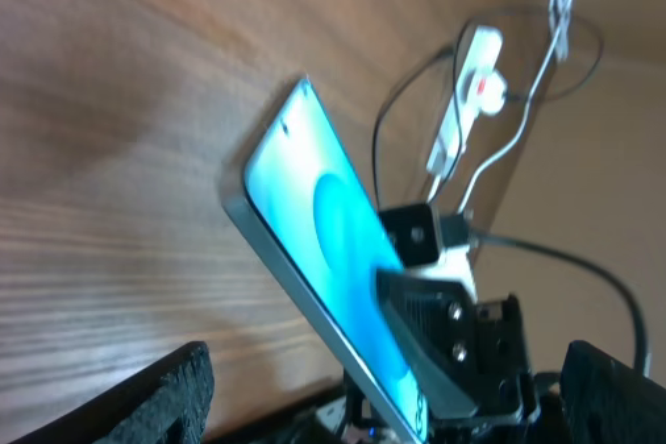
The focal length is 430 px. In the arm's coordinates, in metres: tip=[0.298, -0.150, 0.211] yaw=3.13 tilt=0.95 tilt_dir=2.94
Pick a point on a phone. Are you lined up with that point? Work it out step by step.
Phone: pixel (298, 204)
Going straight down, the gripper lands at: (11, 119)
Offset right in the picture ≈ 0.020 m
Offset up in the picture ≈ 0.012 m, after correcting for the viewing angle (in raw pixels, the point is below the landing spot)
Picture right, in the arm's axes = (cos(yaw), sin(yaw)) = (cos(3.13), sin(3.13)) = (-1.000, 0.012)
Picture up, in the arm's axes = (-sin(yaw), cos(yaw)) = (-0.012, -1.000)
Move = offset right · picture right + offset up · picture up = 0.020 · (-1.000, 0.012) + 0.012 · (-0.012, -1.000) = (-0.020, -0.012) m
New position = tip + move = (0.298, -0.150) + (-0.020, -0.012) = (0.278, -0.162) m
Length of the move = √((-0.020)² + (-0.012)²) = 0.023 m
Lined up (within 0.02 m)? 0.023 ≥ 0.02, so no
